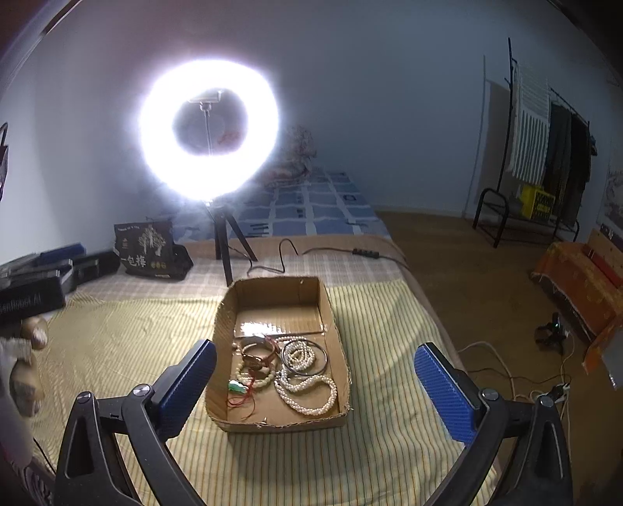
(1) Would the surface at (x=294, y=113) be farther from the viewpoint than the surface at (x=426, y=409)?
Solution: Yes.
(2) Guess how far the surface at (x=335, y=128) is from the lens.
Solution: 4.8 ft.
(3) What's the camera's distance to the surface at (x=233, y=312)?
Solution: 1.4 ft.
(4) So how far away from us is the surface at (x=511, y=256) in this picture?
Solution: 4.3 ft.
